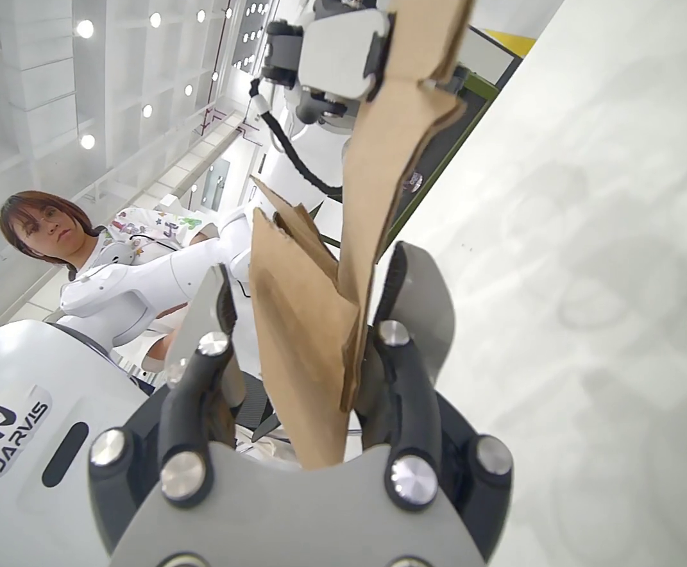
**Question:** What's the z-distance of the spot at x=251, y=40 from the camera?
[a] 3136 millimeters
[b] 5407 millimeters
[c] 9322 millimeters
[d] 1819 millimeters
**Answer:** b

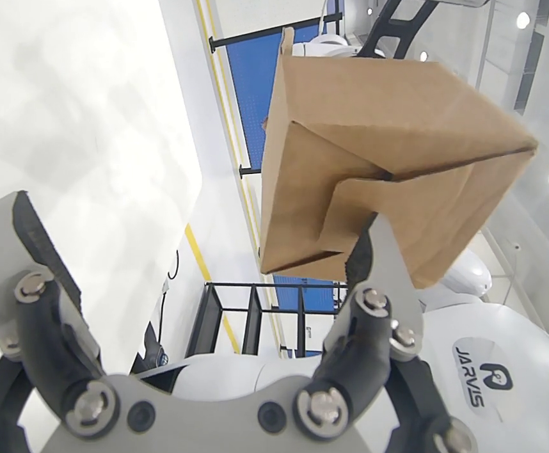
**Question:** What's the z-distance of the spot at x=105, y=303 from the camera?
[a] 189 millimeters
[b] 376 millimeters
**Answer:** b

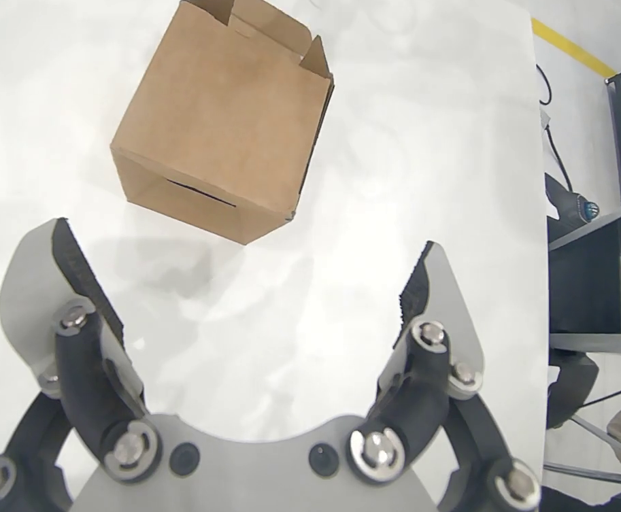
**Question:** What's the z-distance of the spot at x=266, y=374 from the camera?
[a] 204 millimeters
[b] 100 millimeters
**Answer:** a

